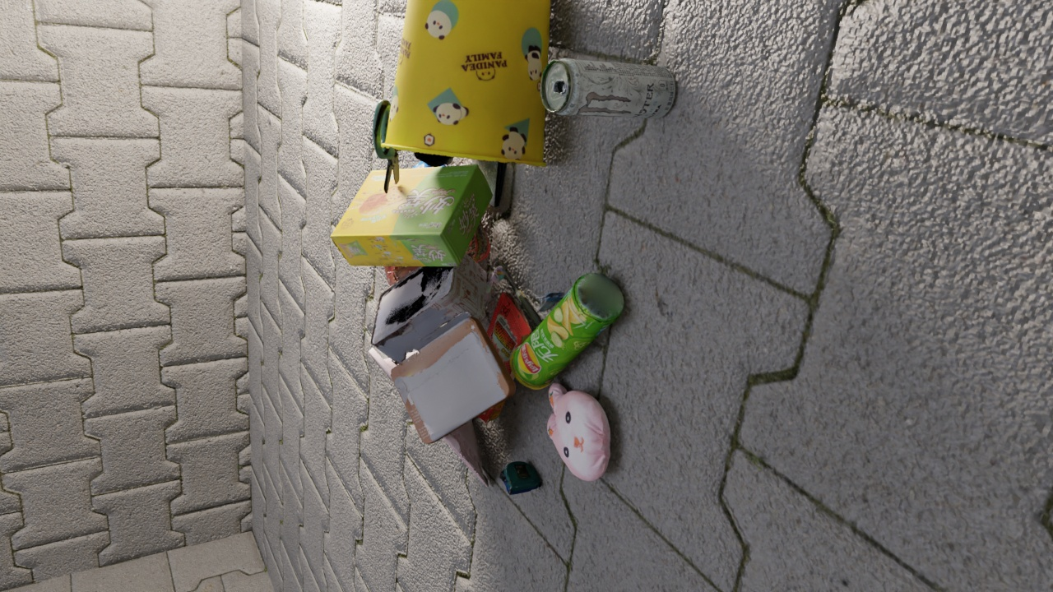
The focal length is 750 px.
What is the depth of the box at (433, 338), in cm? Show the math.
Opposite edges: (410, 274), (485, 411)
True span across the line of sight: about 23.6 cm
Apparent span = sqrt((485 - 410)^2 + (411 - 274)^2) = 156 px
Depth = focal length * true span / apparent span = 750 * 23.6 / 156 = 113.5 cm
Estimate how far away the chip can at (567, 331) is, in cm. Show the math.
Opposite edges: (516, 380), (615, 282)
True span across the line of sight: about 18.8 cm
Apparent span = sqrt((615 - 516)^2 + (380 - 282)^2) = 139 px
Depth = focal length * true span / apparent span = 750 * 18.8 / 139 = 101.4 cm
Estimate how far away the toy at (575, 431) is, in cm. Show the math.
Opposite edges: (580, 390), (580, 479)
True span across the line of sight: about 12.3 cm
Apparent span = 479 - 390 = 89 px
Depth = focal length * true span / apparent span = 750 * 12.3 / 89 = 103.7 cm
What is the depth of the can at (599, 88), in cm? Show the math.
Opposite edges: (540, 86), (676, 90)
True span across the line of sight: about 14.9 cm
Apparent span = sqrt((676 - 540)^2 + (90 - 86)^2) = 136 px
Depth = focal length * true span / apparent span = 750 * 14.9 / 136 = 82.2 cm
